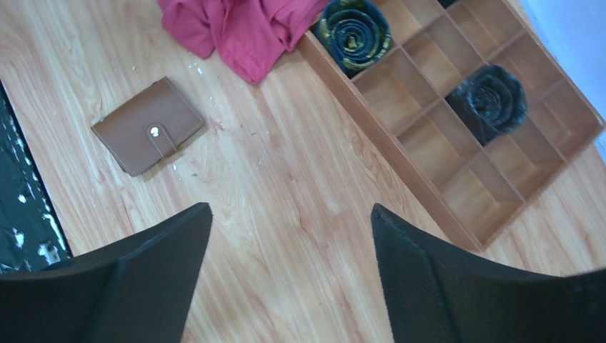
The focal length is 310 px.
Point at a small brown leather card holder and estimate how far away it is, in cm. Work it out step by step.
Pixel: (143, 130)
Edge pixels: (112, 154), (186, 102)
Size in pixels = √((186 - 112)² + (154 - 102)²) = 90 px
True size ≈ 10.1 cm
Depth = focal length · true size / size in pixels = 310 · 10.1 / 90 = 34.8 cm
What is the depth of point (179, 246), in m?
0.112
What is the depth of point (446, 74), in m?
0.432
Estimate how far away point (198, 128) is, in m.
0.368
